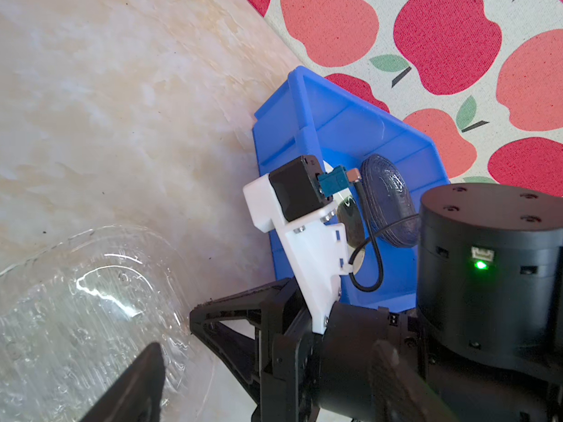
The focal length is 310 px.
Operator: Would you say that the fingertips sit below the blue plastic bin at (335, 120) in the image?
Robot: Yes
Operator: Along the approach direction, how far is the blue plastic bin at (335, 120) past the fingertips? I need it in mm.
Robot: ~342 millimeters
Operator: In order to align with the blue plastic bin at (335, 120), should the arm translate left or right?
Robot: Right
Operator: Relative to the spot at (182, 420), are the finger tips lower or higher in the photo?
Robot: Higher
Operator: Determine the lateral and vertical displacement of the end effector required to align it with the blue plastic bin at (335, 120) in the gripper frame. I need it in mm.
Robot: Right: 94 millimeters, down: 30 millimeters
